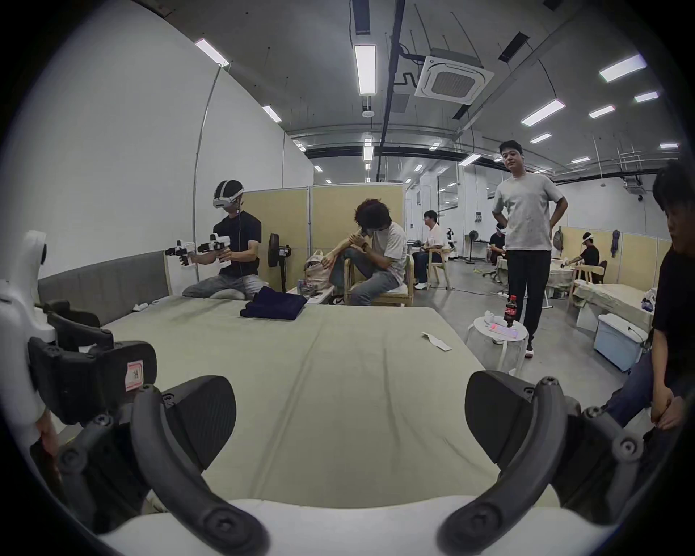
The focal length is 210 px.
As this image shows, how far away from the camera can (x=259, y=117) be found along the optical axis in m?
2.46

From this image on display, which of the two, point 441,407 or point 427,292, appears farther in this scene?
point 427,292

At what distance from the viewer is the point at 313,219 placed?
2145 millimetres

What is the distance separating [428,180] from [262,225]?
7087mm

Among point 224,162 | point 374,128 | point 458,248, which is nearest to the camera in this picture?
point 224,162

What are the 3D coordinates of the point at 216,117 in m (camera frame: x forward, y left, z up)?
(1.563, 1.506, 1.856)

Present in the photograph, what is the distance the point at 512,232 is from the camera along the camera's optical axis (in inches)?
51.03

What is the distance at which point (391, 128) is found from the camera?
614.8 centimetres

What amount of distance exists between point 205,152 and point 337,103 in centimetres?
568.3

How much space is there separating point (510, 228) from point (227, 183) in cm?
224.6

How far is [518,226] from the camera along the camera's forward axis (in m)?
1.22

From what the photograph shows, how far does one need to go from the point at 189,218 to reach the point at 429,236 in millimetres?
3363

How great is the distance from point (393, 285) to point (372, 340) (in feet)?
2.88

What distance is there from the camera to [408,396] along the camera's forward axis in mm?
480

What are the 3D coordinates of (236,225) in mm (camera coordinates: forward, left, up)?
(1392, 840, 400)

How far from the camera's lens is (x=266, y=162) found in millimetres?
2977

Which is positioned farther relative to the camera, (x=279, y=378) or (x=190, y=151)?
(x=190, y=151)

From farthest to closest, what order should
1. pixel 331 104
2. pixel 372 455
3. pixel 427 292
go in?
pixel 331 104, pixel 427 292, pixel 372 455

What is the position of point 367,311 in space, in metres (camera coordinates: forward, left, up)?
(1.130, -0.111, -0.181)

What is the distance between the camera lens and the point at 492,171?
6.32m

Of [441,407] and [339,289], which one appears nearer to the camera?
[441,407]

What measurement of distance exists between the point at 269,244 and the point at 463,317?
88.97 inches

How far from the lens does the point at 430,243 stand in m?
3.21
